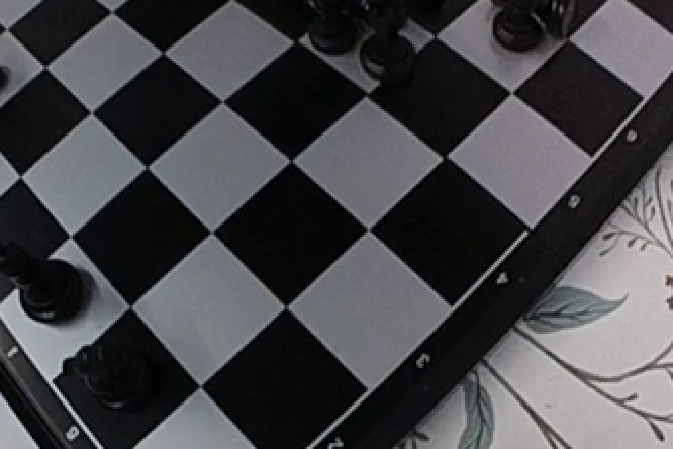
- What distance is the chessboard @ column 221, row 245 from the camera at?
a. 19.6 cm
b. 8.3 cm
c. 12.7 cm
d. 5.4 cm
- a.
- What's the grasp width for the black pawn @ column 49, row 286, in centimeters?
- 1.5 cm
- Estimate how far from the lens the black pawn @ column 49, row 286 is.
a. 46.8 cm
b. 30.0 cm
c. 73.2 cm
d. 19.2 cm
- d.
